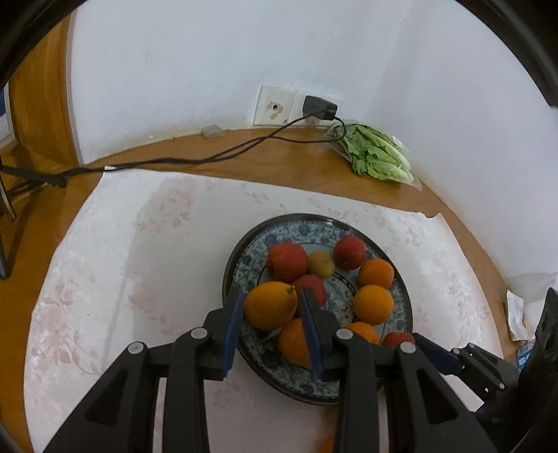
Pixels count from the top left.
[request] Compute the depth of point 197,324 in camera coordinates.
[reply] about 13.7 cm
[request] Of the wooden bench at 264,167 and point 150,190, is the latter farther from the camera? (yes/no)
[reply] no
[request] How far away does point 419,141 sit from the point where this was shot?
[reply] about 45.7 cm
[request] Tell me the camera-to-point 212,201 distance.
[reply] about 22.3 cm
